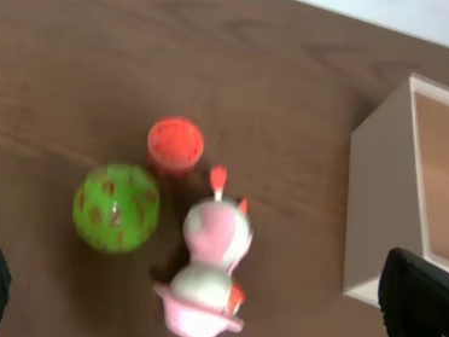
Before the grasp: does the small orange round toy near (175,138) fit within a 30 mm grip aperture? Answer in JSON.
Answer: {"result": false}
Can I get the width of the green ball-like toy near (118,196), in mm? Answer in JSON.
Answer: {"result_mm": 60}
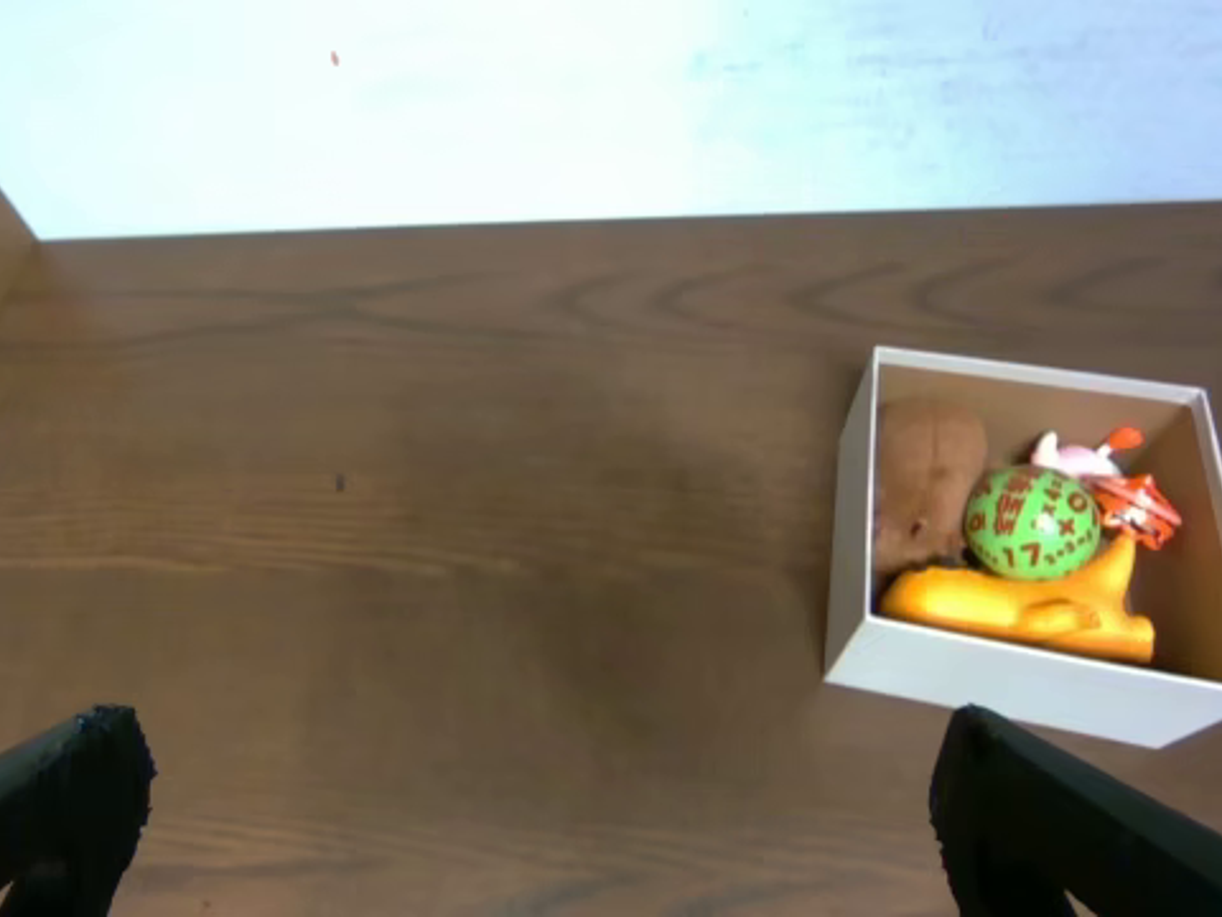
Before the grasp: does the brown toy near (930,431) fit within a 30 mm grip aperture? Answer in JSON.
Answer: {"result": false}
